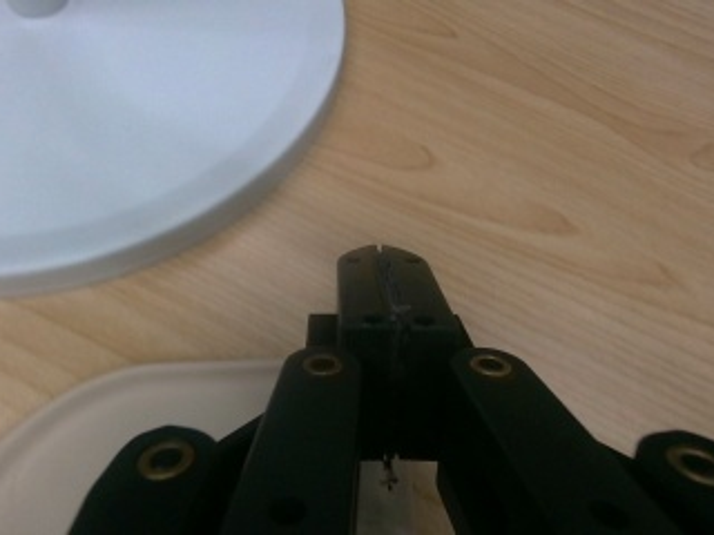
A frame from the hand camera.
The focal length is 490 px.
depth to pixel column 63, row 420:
11.5 cm
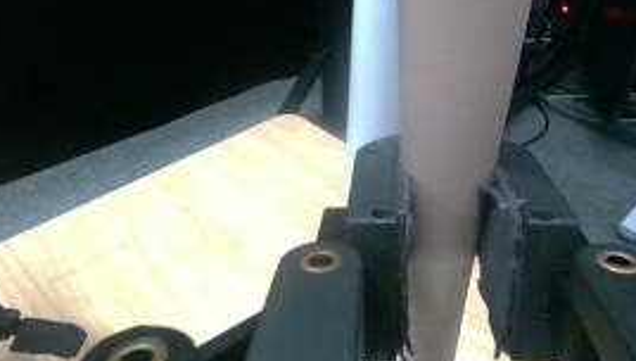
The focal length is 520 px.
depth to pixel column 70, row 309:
46.8 cm
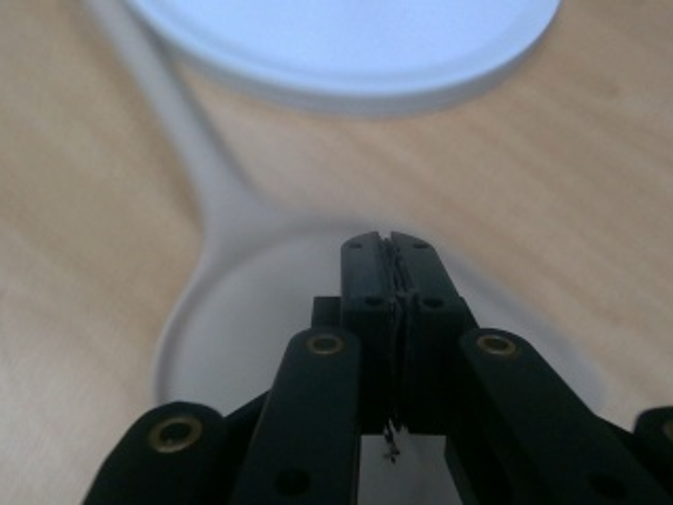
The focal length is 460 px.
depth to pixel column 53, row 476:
11.7 cm
